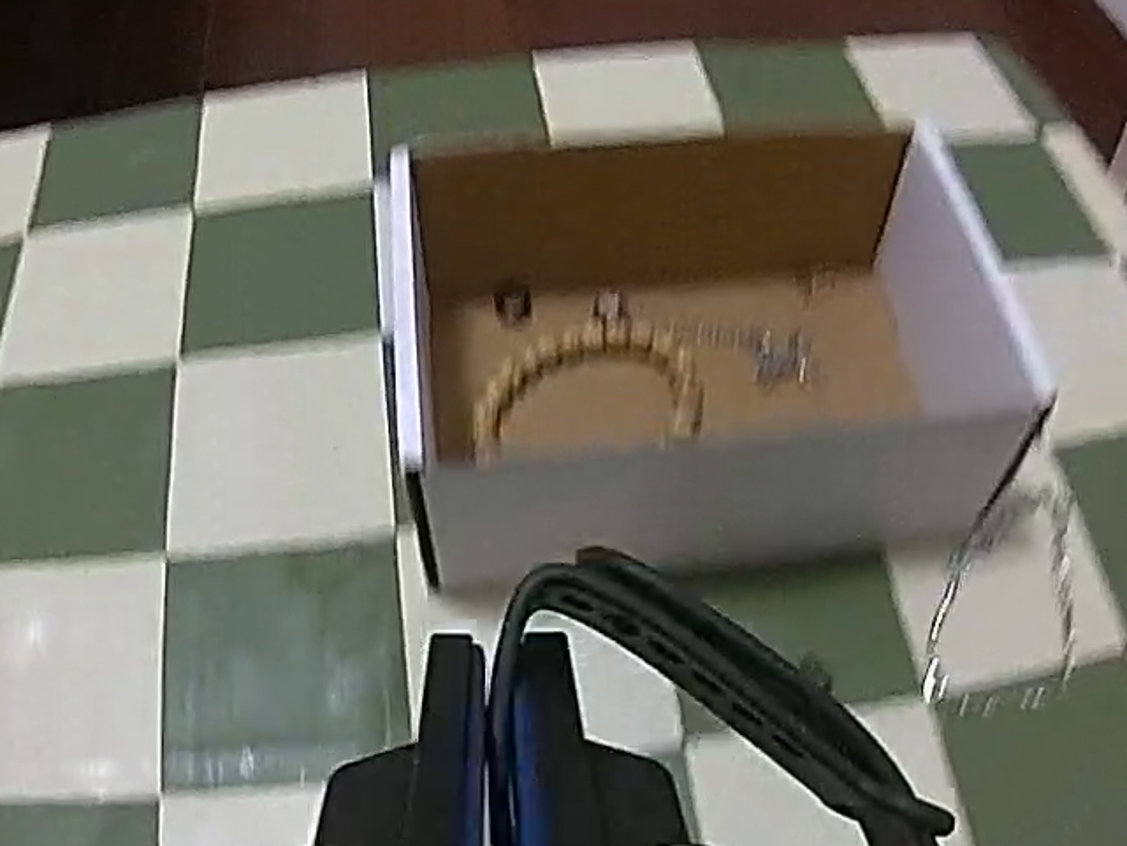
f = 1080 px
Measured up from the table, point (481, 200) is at 5.0 cm.
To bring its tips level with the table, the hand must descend 17.5 cm.
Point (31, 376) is 0.0 cm above the table.
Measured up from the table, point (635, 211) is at 4.0 cm.
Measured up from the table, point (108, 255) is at 0.0 cm.
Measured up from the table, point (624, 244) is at 2.4 cm.
